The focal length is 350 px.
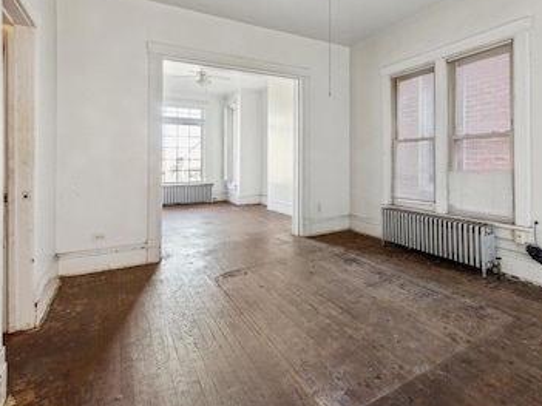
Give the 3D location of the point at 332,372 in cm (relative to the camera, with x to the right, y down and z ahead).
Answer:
(38, 90, 199)

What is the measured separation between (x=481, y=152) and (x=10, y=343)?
4.06 meters

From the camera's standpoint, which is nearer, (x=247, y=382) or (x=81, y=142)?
(x=247, y=382)

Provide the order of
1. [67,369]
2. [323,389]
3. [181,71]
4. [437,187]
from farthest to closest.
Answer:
[181,71] → [437,187] → [67,369] → [323,389]

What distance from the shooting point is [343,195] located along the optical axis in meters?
5.37

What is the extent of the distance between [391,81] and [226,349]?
12.4 feet

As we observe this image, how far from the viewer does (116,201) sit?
162 inches

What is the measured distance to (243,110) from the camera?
8.37 m

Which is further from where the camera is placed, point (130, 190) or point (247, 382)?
point (130, 190)

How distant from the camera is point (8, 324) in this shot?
9.35ft

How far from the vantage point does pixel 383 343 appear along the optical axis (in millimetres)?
2208

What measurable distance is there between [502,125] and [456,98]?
692mm

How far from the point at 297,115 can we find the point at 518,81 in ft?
9.83

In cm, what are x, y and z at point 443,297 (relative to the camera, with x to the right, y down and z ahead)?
(146, 76, 275)

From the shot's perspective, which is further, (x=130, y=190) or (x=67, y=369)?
(x=130, y=190)

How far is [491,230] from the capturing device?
10.1ft

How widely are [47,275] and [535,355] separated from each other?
143 inches

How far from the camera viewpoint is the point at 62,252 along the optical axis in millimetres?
3957

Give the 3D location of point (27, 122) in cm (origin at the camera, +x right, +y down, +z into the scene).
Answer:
(-161, -60, 275)

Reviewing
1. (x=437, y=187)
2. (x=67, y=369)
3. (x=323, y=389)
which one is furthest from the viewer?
(x=437, y=187)

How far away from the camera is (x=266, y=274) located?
3.67m

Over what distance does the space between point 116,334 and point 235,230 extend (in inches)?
127

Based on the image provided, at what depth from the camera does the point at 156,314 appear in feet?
9.76
